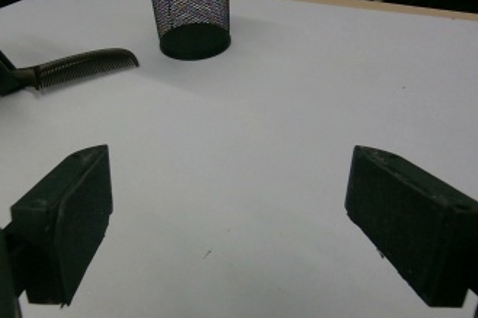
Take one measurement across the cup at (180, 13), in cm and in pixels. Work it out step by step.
True size ≈ 7.7 cm
Opposite edges: (154, 14), (228, 13)
Apparent size = sqrt((228 - 154)^2 + (14 - 13)^2) = 74 px
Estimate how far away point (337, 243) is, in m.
0.176
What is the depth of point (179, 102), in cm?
28.6
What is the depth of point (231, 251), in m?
0.178
